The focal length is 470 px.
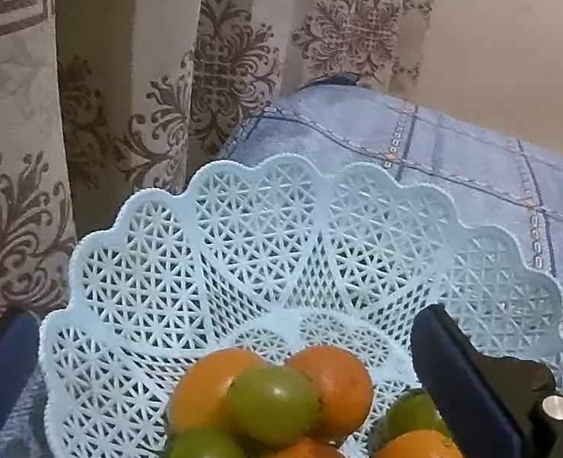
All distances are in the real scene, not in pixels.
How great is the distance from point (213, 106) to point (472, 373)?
350 millimetres

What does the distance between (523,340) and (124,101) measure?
236 mm

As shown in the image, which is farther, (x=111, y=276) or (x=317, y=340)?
(x=317, y=340)

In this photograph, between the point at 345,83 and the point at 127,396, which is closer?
the point at 127,396

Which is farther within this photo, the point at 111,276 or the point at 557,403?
the point at 111,276

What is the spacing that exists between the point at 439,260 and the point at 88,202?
8.75 inches

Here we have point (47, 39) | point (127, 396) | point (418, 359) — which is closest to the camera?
point (418, 359)

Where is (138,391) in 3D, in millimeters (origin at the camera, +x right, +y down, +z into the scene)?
(-54, 65, 169)

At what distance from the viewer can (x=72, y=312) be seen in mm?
154

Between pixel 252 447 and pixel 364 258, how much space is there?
0.422ft

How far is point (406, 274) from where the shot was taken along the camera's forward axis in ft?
0.793

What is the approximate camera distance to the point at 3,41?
12.1cm

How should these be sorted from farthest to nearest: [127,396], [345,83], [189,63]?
[345,83]
[189,63]
[127,396]

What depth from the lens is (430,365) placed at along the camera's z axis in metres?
0.105

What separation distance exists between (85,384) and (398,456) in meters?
0.108

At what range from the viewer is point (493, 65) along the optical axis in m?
0.985

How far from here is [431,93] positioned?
1.083 m

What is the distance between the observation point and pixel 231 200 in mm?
232

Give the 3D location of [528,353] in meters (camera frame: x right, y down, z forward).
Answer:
(0.115, 0.059, 0.189)

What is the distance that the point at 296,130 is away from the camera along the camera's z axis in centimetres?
37.2

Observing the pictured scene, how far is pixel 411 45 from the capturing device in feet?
3.286

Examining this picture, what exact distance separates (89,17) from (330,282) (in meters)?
0.196

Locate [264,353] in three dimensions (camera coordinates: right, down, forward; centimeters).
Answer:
(-0.7, 5.7, 21.0)
